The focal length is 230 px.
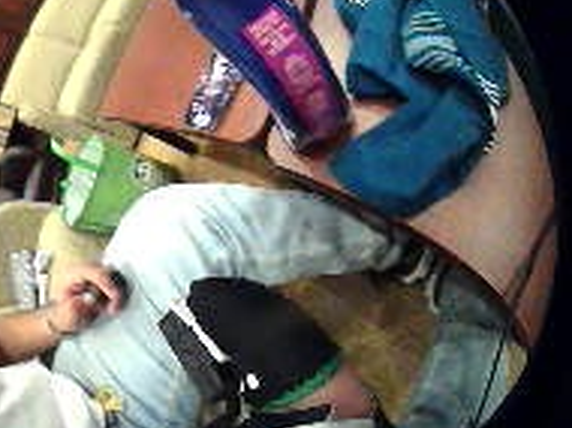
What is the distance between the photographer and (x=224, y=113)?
320 mm

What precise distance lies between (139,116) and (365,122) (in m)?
0.44

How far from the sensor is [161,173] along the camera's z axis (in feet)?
2.37

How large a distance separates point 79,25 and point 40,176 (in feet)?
3.65

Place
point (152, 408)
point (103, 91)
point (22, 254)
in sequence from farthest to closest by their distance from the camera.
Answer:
1. point (103, 91)
2. point (22, 254)
3. point (152, 408)

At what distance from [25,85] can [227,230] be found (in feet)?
5.51

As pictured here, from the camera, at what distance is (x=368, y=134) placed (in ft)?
0.77

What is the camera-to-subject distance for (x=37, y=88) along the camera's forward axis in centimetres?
73.8

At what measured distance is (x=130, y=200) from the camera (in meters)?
0.60

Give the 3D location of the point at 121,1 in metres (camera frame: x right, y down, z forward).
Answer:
(-0.660, -1.132, 0.712)

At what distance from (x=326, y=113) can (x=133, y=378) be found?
0.35m

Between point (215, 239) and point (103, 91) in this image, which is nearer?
point (215, 239)

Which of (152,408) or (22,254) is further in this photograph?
(22,254)

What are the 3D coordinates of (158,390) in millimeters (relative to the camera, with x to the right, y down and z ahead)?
(-121, 213, 204)

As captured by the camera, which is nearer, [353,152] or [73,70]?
[353,152]

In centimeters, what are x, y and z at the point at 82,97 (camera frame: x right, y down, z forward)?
(-83.9, -55.8, 69.2)

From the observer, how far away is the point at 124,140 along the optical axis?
94.8 cm

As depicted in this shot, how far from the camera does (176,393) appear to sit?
213mm

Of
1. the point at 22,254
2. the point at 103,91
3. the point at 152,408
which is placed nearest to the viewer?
the point at 152,408

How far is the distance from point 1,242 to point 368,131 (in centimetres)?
112.6

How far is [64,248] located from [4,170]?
1.26m

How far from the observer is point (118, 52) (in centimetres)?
77.4

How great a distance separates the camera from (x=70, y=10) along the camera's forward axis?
740 mm
